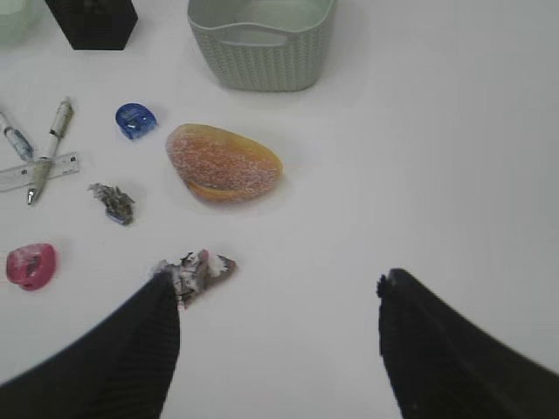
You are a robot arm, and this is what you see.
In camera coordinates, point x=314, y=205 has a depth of 412 mm.
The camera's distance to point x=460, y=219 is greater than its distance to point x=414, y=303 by 295 mm.
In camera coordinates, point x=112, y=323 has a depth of 89 mm.
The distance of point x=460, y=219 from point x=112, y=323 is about 362 mm.
